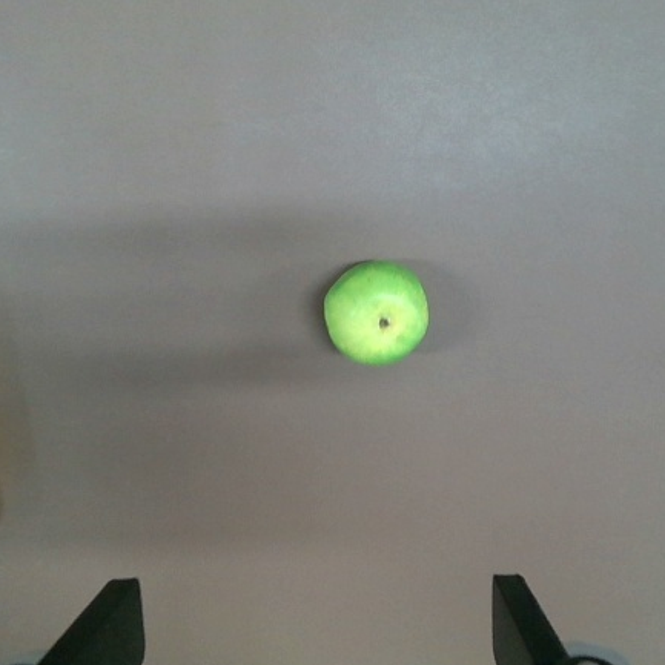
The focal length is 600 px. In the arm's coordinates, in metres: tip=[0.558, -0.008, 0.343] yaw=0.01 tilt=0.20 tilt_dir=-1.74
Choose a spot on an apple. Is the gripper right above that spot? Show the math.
Apple: at (375, 307)
Going straight down, the gripper lands at: (351, 334)
Gap right in the picture ≈ 0.017 m
Gap up in the picture ≈ 0.019 m
Picture right, in the arm's axes = (cos(yaw), sin(yaw)) = (cos(0.01), sin(0.01)) = (1.000, 0.010)
Picture up, in the arm's axes = (-sin(yaw), cos(yaw)) = (-0.010, 1.000)
Move = gap right · picture right + gap up · picture up = 0.017 · (1.000, 0.010) + 0.019 · (-0.010, 1.000) = (0.017, 0.019) m
Target = tip + move = (0.558, -0.008) + (0.017, 0.019) = (0.575, 0.011) m
Distance to move = √(0.017² + 0.019²) = 0.025 m
Lined up (within 0.02 m)? 0.025 ≥ 0.02, so no
